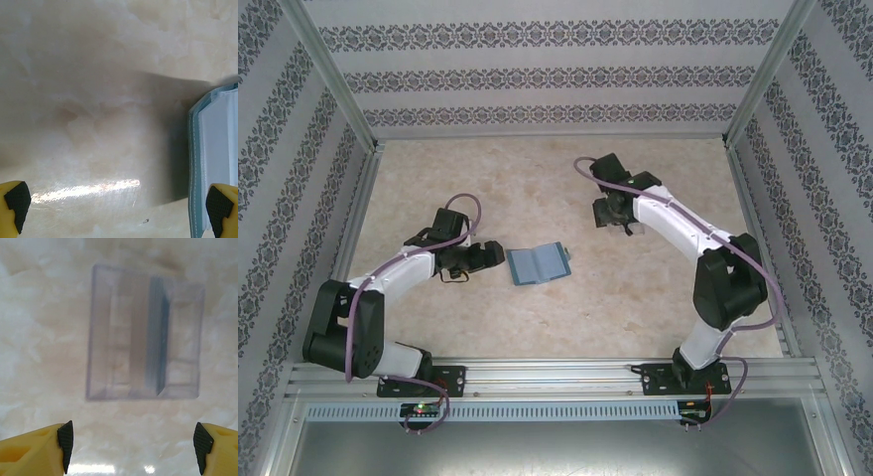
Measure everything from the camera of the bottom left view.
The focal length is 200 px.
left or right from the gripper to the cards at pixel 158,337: right
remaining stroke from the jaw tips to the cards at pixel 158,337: 0.138 metres
